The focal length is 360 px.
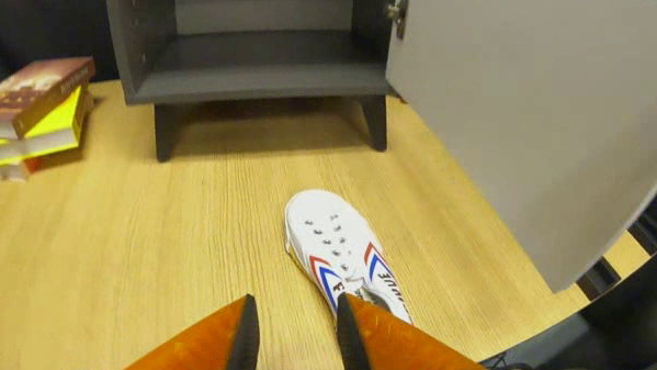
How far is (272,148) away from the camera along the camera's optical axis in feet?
1.574

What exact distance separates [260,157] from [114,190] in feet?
0.653

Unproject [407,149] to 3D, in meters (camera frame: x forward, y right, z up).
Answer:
(0.496, 0.112, 0.055)

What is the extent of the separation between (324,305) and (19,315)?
314 millimetres

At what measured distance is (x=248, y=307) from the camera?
0.449 ft

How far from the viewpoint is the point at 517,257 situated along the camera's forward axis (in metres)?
0.347

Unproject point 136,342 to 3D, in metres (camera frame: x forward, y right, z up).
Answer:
(0.250, -0.160, -0.160)

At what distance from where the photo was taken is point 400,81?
0.408 metres

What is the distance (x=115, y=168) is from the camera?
433mm

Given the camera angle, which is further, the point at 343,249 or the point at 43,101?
the point at 43,101

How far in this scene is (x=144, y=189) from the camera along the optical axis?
405 mm

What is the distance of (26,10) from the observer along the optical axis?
0.461m

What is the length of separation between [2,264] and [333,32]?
2.172 ft

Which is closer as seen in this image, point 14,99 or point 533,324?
point 533,324

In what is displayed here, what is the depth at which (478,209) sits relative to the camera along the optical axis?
410mm

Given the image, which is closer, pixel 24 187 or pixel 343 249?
pixel 343 249

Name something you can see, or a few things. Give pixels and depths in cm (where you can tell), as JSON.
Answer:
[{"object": "wooden tabletop", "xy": [101, 239], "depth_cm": 33.5}, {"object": "white shoe", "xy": [341, 253], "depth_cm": 29.4}, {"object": "cabinet door", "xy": [552, 19]}, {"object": "shoe cabinet", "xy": [256, 64], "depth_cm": 46.0}]

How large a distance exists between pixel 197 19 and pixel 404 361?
25.47 inches
